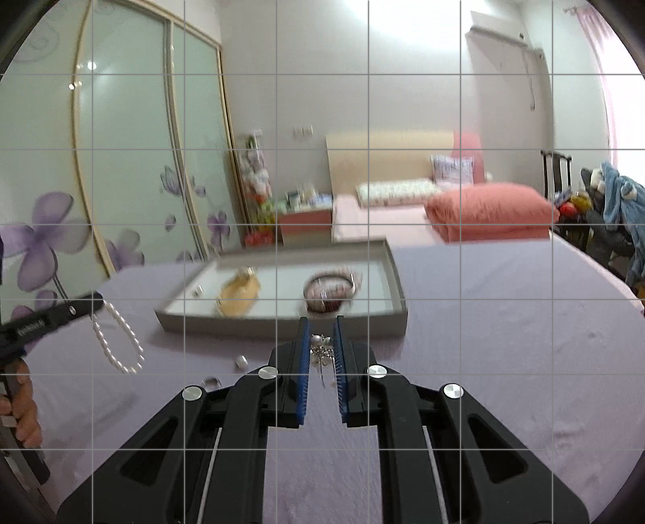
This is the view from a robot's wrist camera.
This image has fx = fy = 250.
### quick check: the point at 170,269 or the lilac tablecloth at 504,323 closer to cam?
lilac tablecloth at 504,323

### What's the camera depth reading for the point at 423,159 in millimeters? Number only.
1926

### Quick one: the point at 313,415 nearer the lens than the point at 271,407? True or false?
false

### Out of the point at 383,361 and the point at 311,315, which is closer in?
point at 383,361

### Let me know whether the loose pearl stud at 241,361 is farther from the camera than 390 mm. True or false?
false

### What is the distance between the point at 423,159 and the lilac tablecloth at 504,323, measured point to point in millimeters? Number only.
2071

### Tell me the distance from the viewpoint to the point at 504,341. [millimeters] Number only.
205

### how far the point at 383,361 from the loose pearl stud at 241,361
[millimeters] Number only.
144

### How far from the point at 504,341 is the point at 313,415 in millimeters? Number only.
209

